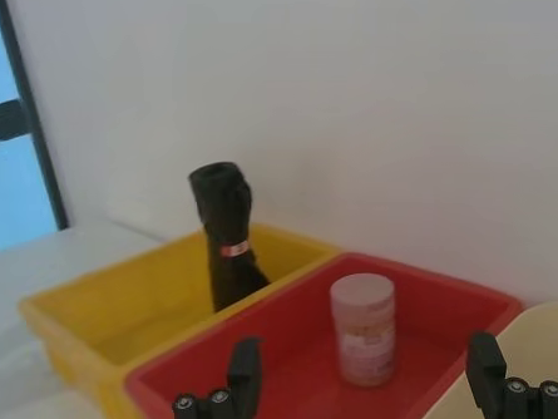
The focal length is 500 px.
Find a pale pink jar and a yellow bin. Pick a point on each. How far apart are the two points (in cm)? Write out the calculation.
Pale pink jar: pixel (364, 331), depth ≈ 37.0 cm
Yellow bin: pixel (105, 305), depth ≈ 47.7 cm
Difference in the image plane ≈ 24.7 cm
Depth difference = 47.7 - 37.0 = 10.7 cm
Distance = sqrt(difference in the image plane^2 + depth difference^2) = sqrt(24.7^2 + 10.7^2) = 26.9 cm
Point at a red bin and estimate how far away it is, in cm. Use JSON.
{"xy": [443, 305], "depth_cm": 41.5}
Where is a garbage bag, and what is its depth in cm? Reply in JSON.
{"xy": [226, 233], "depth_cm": 43.7}
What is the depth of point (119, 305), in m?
0.49
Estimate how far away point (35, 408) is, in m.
0.40
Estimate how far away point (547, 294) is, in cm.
37.8
